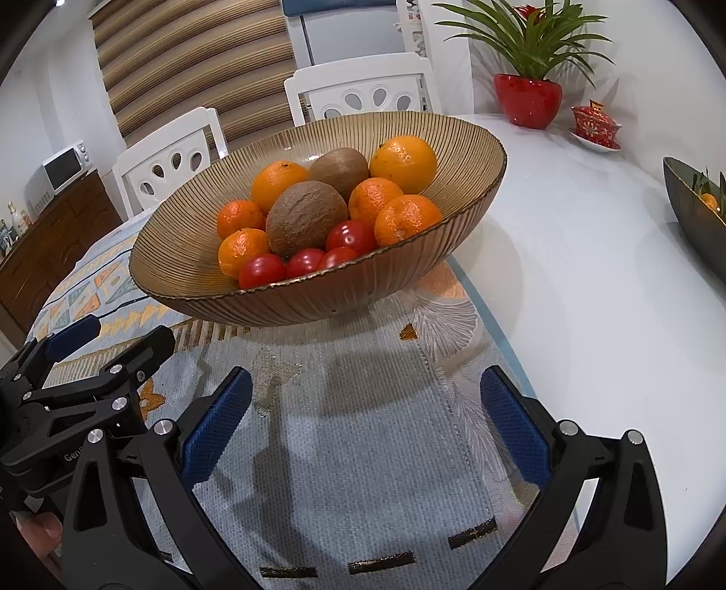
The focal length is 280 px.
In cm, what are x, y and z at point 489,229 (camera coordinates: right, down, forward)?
(10.8, -5.2, 21.9)

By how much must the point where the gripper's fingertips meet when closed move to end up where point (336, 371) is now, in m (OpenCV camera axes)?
(-0.014, 0.005, 0.008)

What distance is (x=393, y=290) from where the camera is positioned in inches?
4.60

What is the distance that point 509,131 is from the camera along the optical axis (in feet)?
1.416

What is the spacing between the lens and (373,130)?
0.257 meters

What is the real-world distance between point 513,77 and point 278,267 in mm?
573

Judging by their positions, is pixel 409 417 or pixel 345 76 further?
pixel 345 76

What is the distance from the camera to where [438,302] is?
0.157 metres

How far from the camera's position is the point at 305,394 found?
13.1 cm

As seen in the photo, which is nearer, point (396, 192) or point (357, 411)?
point (357, 411)

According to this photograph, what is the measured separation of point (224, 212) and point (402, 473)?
0.222 metres

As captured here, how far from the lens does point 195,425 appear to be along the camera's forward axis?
6.6 cm

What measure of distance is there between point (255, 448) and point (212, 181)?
0.248m

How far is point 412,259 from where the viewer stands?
0.311 ft

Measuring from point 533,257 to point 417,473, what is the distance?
0.176 metres

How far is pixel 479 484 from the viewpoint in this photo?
0.278ft

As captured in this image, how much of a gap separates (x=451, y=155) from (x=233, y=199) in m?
0.213

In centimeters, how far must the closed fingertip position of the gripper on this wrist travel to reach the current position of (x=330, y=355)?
2.4

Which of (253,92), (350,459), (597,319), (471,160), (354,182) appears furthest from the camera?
(253,92)

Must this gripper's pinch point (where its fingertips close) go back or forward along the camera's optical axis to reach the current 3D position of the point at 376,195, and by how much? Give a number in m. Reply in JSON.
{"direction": "forward", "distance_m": 0.052}

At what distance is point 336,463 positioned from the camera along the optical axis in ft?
0.342

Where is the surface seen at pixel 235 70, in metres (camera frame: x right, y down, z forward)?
(-0.756, -1.302, 1.142)

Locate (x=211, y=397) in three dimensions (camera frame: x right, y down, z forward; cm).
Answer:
(-5.2, 3.7, 8.0)

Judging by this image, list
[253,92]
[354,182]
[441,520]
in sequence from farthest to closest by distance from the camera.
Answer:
[253,92]
[354,182]
[441,520]

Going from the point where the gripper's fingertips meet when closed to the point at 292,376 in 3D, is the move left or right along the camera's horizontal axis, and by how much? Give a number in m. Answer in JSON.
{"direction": "left", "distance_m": 0.038}

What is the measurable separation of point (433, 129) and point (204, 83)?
1.752 metres

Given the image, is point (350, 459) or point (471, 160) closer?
point (350, 459)
